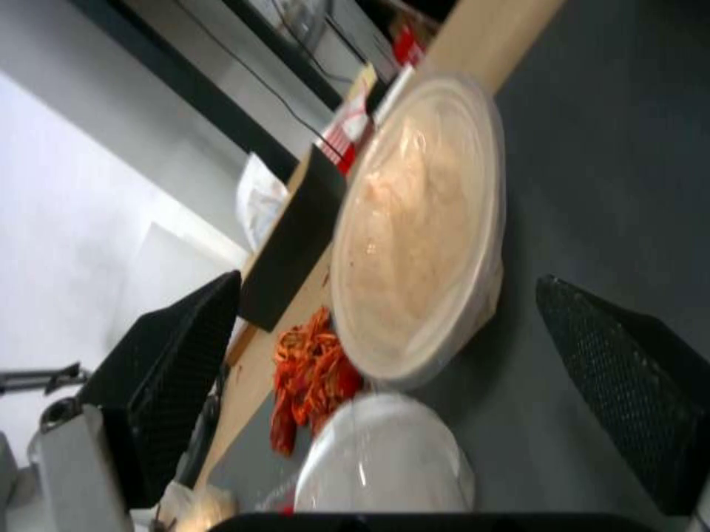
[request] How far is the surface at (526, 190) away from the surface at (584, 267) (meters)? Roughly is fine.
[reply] Roughly 0.10 meters
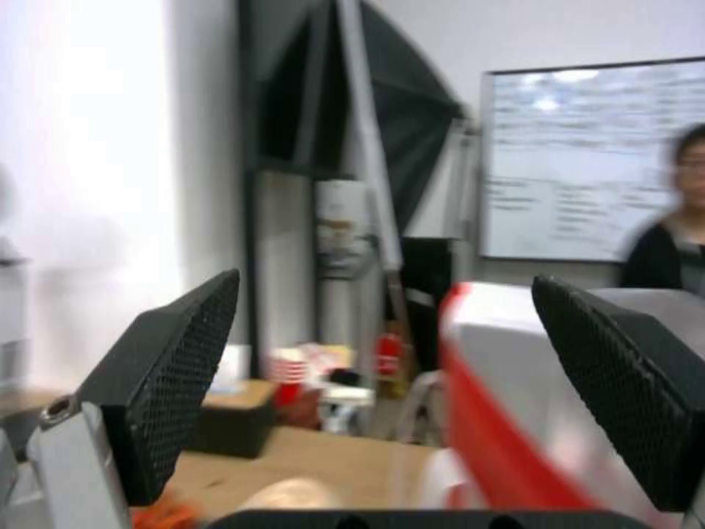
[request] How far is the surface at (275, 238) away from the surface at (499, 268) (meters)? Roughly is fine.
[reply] Roughly 1.97 meters
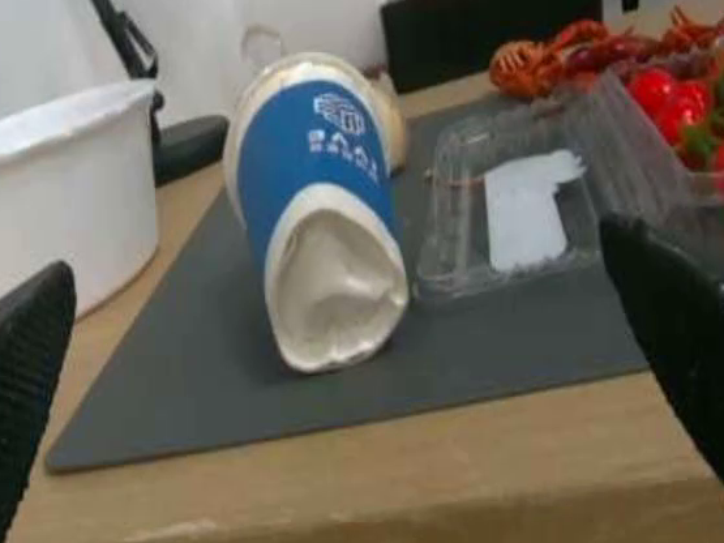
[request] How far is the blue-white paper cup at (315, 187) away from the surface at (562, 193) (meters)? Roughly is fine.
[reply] Roughly 0.16 meters
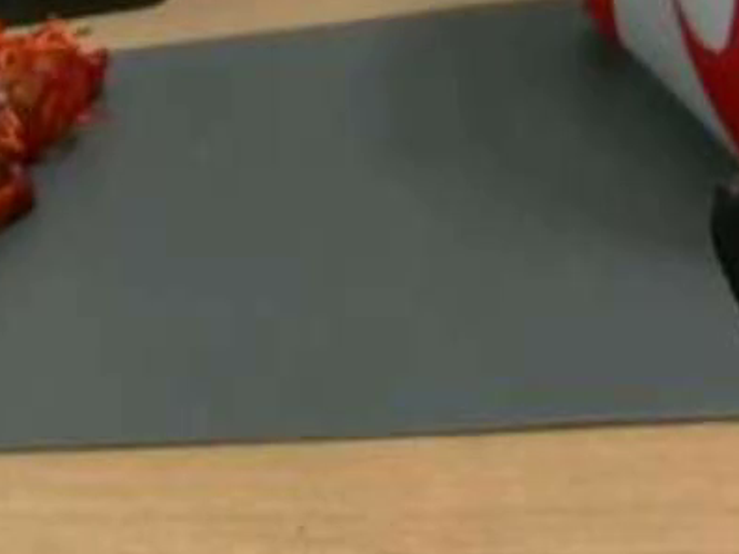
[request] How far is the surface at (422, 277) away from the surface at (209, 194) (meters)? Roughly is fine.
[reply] Roughly 0.13 meters
